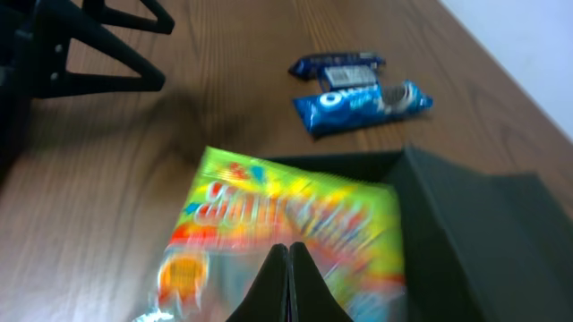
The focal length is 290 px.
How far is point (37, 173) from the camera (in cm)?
28.5
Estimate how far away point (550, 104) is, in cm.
46.0
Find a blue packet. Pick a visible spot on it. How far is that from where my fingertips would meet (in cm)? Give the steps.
Where the fingertips would meet: pixel (283, 266), depth ≈ 9.5 cm
Blue packet: pixel (349, 108), depth ≈ 35.1 cm
Ahead = object depth - fingertip depth = 35.1 - 9.5 = 25.6 cm
Right of the fingertips ≈ 8.0 cm
Down from the fingertips ≈ -9.6 cm
Distance = √(ahead² + right² + down²) = √(25.6² + 8.0² + (-9.6)²) = 28.5 cm
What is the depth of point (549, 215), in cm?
34.7
